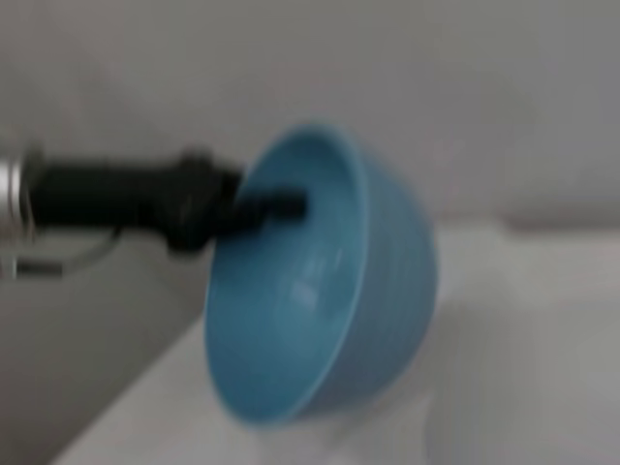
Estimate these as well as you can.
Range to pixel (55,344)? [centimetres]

121.8

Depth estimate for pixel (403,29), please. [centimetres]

47.1

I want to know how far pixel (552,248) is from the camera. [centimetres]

48.3

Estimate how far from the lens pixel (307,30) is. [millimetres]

519

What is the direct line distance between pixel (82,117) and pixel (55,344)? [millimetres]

566

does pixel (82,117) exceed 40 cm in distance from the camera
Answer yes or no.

yes

